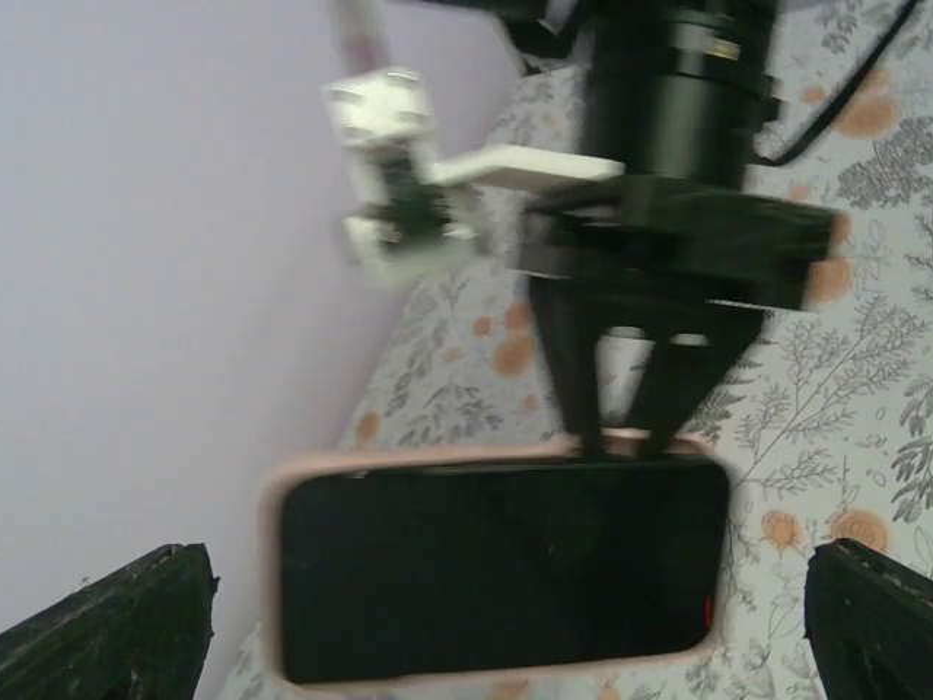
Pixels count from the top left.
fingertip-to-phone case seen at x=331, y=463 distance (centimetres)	10
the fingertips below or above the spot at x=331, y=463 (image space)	below
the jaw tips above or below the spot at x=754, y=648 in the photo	above
